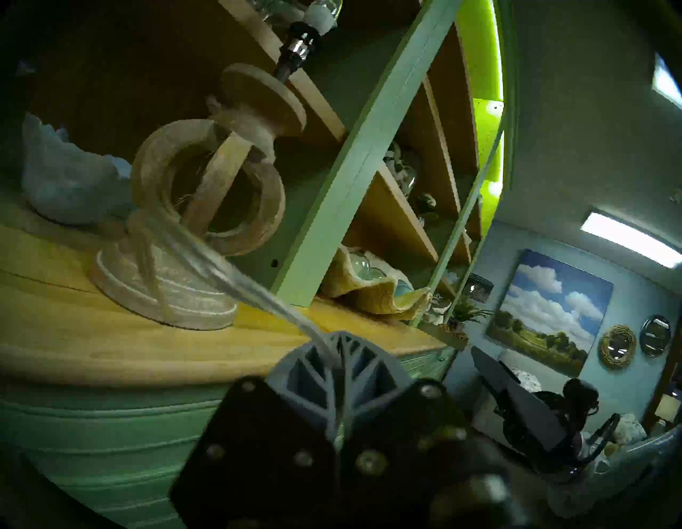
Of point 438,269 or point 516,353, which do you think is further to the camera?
point 516,353

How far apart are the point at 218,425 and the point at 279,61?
0.316 m

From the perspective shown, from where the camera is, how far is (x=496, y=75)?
3.661 ft

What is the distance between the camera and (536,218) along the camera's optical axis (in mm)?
2877

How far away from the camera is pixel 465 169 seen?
127.8cm

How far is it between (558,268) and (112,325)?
3964 mm

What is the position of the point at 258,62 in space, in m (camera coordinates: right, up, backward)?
(-0.109, 0.269, -0.305)

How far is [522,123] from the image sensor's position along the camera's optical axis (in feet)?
5.845

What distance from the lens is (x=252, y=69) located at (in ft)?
0.653

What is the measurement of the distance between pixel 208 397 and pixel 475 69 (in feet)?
5.495

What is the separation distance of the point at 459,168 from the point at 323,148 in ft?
3.578

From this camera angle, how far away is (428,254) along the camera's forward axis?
1.140 meters

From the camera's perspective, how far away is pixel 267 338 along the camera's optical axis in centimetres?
26.3

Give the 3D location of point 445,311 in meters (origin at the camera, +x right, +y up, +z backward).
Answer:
(0.809, -0.352, -1.941)

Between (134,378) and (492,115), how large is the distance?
177.1 cm

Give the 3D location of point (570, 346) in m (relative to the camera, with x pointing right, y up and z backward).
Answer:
(2.719, -0.952, -2.624)

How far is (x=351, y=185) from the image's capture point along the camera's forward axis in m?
0.472

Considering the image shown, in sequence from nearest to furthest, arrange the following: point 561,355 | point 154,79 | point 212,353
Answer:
1. point 212,353
2. point 154,79
3. point 561,355

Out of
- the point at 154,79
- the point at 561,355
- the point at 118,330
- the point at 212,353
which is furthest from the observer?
the point at 561,355

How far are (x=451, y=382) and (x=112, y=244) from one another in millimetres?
3581

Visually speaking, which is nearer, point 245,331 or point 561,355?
point 245,331

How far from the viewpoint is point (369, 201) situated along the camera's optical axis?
0.809 metres

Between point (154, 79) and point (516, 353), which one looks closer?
point (154, 79)
